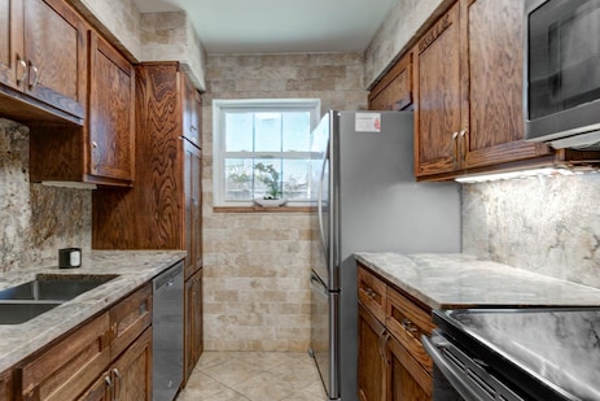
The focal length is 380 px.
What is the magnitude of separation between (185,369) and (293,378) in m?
0.77

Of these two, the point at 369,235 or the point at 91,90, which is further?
the point at 369,235

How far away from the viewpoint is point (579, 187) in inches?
60.3

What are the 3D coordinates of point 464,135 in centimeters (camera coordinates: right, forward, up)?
(71, 177, 29)

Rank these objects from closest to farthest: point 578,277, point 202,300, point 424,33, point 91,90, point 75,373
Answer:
point 75,373 → point 578,277 → point 91,90 → point 424,33 → point 202,300

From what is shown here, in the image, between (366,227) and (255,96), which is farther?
(255,96)

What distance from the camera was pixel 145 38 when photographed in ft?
8.21

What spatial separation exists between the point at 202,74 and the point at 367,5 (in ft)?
4.55

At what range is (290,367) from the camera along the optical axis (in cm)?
297

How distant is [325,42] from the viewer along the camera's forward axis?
3.17 meters

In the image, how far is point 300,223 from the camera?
3.34m

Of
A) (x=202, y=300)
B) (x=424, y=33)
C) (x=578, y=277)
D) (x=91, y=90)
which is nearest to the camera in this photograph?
(x=578, y=277)

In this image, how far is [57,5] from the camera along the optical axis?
5.06 feet

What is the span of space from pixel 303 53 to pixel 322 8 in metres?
0.78

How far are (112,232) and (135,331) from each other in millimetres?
1133

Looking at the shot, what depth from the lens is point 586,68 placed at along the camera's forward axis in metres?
0.99

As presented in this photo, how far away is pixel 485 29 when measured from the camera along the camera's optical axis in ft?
5.25

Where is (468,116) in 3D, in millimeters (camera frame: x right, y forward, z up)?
(722, 1744, 369)

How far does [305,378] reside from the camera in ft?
9.22

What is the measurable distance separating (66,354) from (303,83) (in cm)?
284

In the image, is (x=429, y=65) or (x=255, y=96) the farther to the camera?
(x=255, y=96)

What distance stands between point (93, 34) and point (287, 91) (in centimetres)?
176

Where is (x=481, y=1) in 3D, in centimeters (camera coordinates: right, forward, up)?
(73, 163, 81)
